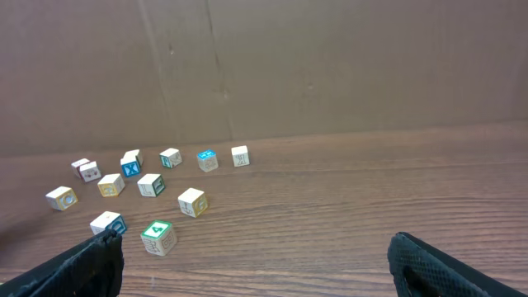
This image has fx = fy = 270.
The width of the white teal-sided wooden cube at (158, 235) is 4.6cm.
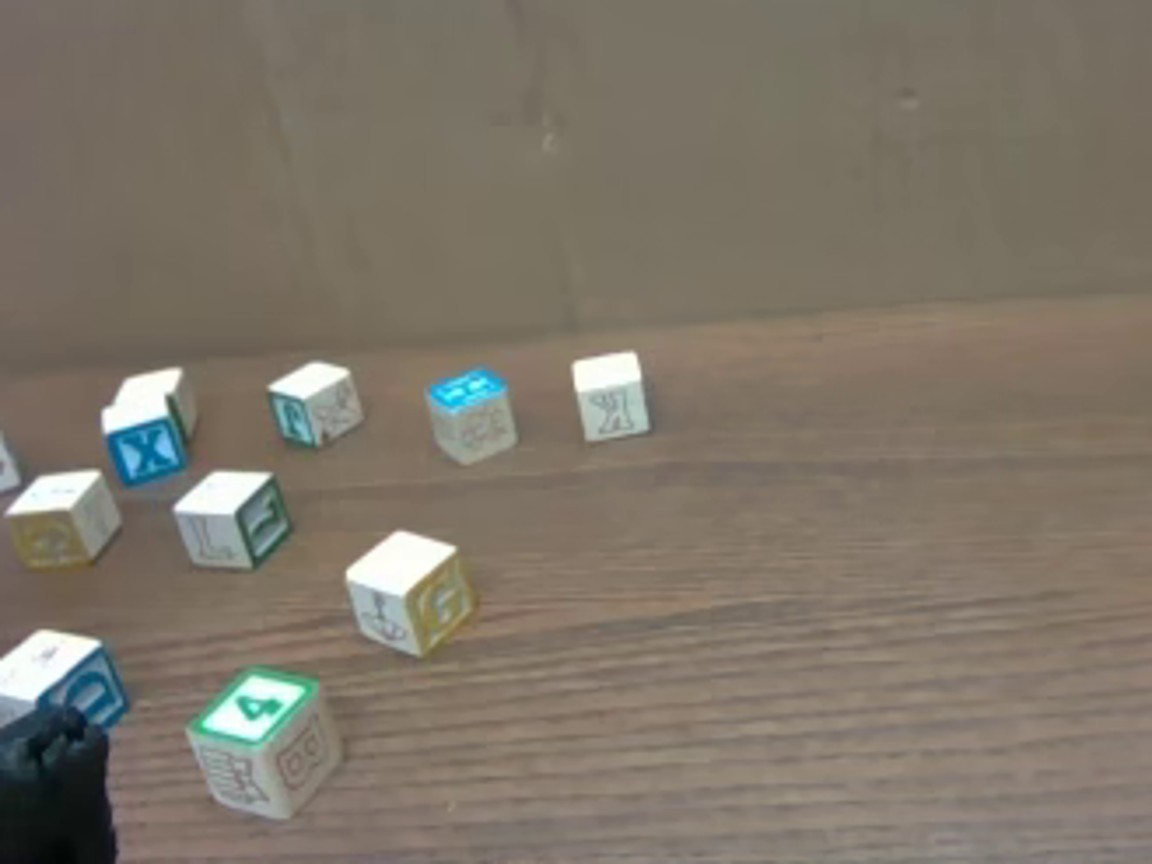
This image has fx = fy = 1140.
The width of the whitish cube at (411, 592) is 4.5cm.
